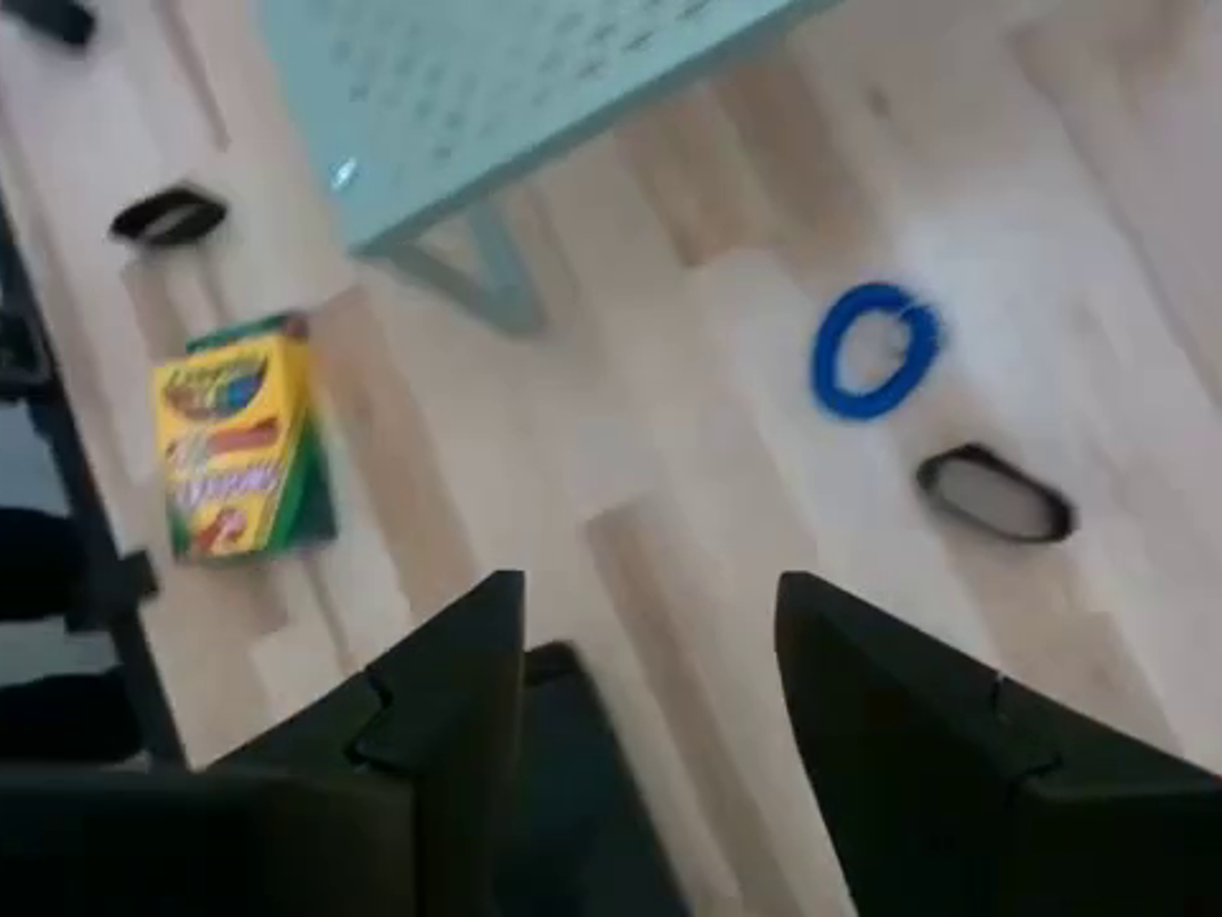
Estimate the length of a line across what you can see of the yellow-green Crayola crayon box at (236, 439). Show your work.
Physical size ~ 7.6 cm
Edges: (158, 451), (317, 428)
Apparent size = sqrt((317 - 158)**2 + (451 - 428)**2) = 161 px
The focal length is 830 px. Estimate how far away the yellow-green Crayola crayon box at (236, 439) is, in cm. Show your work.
Depth = focal length * physical size / apparent size = 830 * 7.6 / 161 = 39.2 cm
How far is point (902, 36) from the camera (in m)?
0.345
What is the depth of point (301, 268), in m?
0.411
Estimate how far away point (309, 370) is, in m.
0.404
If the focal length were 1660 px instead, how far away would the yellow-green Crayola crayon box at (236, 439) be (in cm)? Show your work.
Depth = focal length * physical size / apparent size = 1660 * 7.6 / 161 = 78.4 cm
